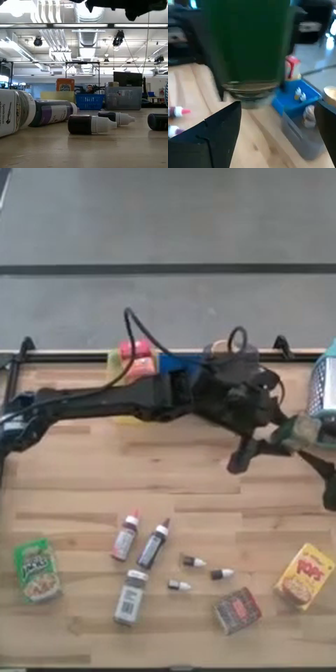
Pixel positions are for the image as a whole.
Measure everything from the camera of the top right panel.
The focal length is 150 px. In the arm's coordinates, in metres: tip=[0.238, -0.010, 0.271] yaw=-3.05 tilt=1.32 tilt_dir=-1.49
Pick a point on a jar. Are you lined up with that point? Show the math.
Jar: pixel (249, 46)
Spot straight below the gripper: (282, 109)
Offset right in the image ≈ -0.022 m
Offset up in the image ≈ 0.001 m
Image right, in the arm's axes = (cos(yaw), sin(yaw)) = (cos(-3.05), sin(-3.05)) = (-0.996, -0.091)
Image up, in the arm's axes = (-sin(yaw), cos(yaw)) = (0.091, -0.996)
Move = offset right · image right + offset up · image up = -0.022 · (-0.996, -0.091) + 0.001 · (0.091, -0.996) = (0.022, 0.001) m
Target = tip + move = (0.238, -0.010) + (0.022, 0.001) = (0.260, -0.009) m
Distance to move = √(0.022² + 0.001²) = 0.022 m
Lined up (within 0.02 m)? 0.022 ≥ 0.02, so no
